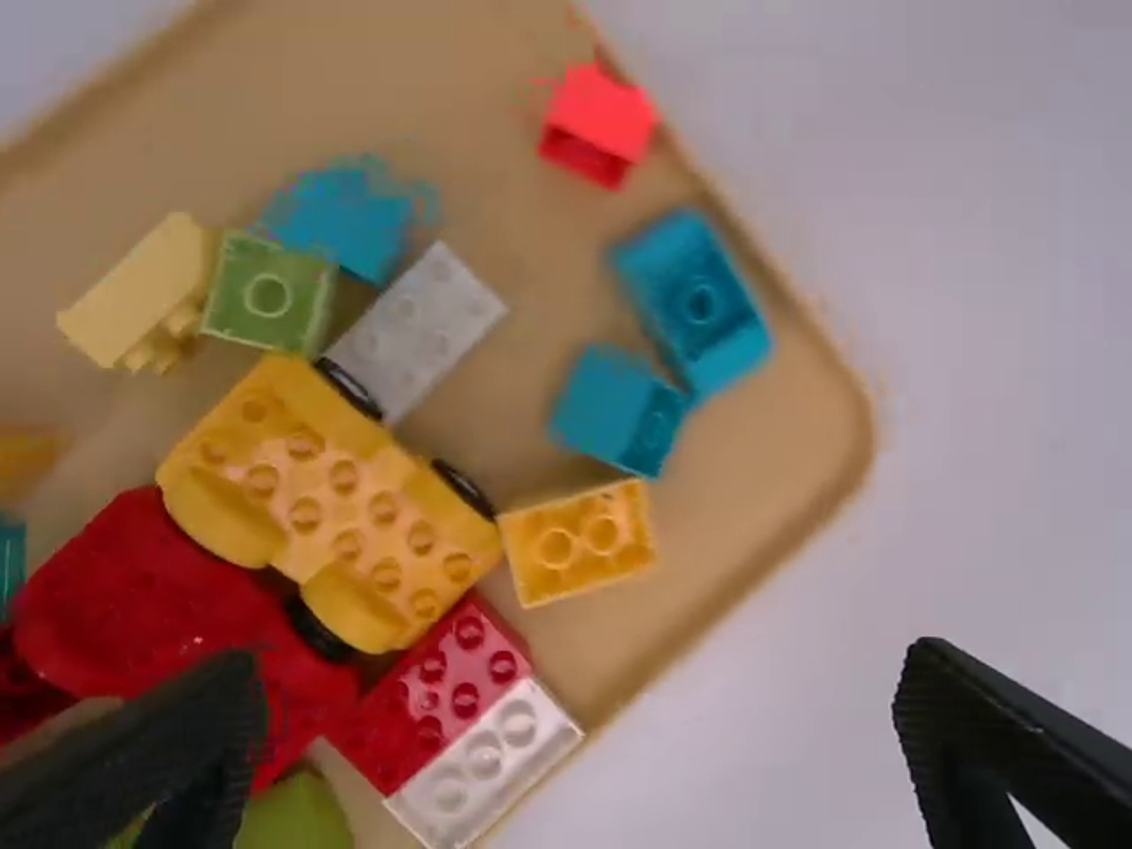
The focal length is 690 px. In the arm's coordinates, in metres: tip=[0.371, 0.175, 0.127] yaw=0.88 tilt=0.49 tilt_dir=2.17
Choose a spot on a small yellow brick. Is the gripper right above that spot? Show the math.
Small yellow brick: pixel (579, 543)
Spot straight below the gripper: (522, 543)
Gap right in the picture ~ 0.019 m
Gap up in the picture ~ -0.001 m
Picture right, in the arm's axes = (cos(yaw), sin(yaw)) = (cos(0.88), sin(0.88)) = (0.637, 0.771)
Picture up, in the arm's axes = (-sin(yaw), cos(yaw)) = (-0.771, 0.637)
Move = gap right * picture right + gap up * picture up = 0.019 * (0.637, 0.771) + (-0.001) * (-0.771, 0.637) = (0.013, 0.014) m
New position = tip + move = (0.371, 0.175) + (0.013, 0.014) = (0.384, 0.189) m
Length of the move = sqrt(0.013**2 + 0.014**2) = 0.019 m
Lined up (within 0.02 m)? 0.019 < 0.02, so yes
